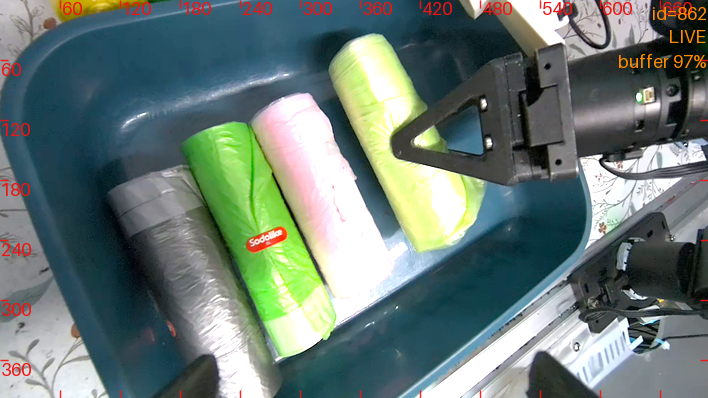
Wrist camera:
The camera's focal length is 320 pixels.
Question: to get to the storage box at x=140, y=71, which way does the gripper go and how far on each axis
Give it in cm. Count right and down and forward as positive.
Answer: [-13.8, -6.2, +13.6]

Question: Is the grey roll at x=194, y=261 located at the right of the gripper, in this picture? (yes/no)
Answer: No.

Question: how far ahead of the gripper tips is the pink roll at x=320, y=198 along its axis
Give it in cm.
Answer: 11.7

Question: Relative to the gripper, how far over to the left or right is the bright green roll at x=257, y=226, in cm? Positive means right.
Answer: -7.0

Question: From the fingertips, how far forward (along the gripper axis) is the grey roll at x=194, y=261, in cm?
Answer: 8.4

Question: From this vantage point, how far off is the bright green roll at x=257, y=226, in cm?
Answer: 19.5

